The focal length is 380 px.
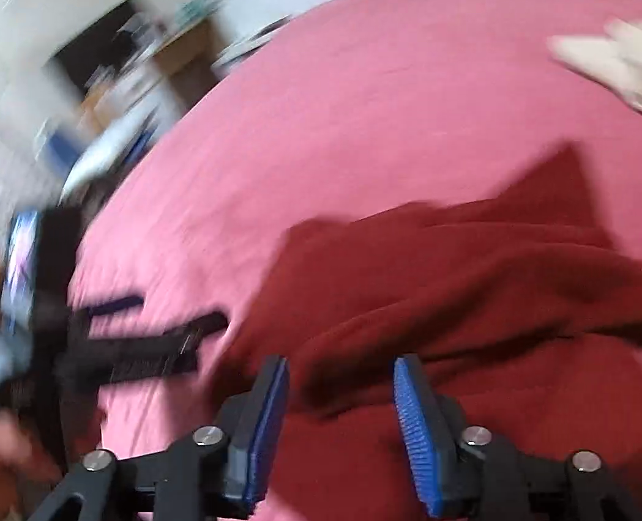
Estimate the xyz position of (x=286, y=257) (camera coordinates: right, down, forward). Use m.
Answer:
(-0.028, -0.002, 0.303)

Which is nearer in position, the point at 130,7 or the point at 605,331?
the point at 605,331

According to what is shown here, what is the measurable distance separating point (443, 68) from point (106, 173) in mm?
1273

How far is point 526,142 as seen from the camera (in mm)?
267

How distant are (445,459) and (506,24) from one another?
59.8 cm

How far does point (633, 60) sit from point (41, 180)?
2.13 metres

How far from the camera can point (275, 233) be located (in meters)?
0.35

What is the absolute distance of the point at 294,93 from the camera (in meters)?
0.59

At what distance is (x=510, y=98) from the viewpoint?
0.31 metres

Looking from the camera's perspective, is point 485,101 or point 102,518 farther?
point 485,101

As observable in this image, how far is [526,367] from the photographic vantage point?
0.17 m

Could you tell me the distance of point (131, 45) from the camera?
170.8 cm

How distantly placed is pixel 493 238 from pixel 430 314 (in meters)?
0.07

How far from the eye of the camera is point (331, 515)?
0.17 metres

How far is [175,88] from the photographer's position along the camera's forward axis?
180.1 cm

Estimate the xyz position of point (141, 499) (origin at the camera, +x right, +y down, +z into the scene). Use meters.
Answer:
(-0.040, 0.052, 0.063)

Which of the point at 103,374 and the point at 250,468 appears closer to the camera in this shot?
the point at 250,468
